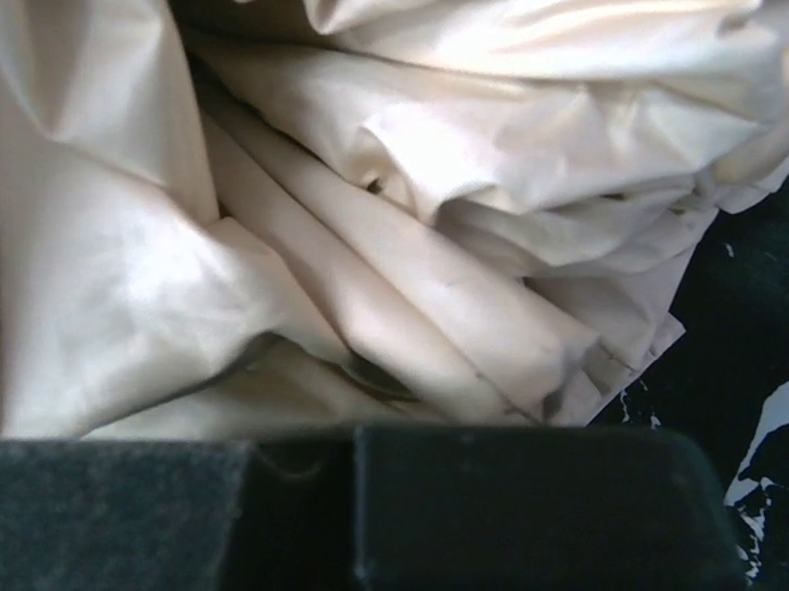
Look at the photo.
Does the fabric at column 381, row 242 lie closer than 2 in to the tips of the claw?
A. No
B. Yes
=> A.
